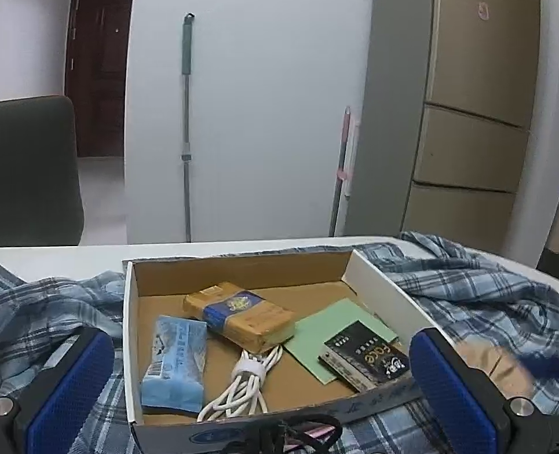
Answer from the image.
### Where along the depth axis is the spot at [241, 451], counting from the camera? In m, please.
0.171

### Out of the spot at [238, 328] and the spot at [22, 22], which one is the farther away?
spot at [22, 22]

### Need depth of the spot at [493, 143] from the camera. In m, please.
1.058

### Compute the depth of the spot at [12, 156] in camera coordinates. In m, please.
0.738

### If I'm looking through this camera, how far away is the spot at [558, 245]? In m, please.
1.478

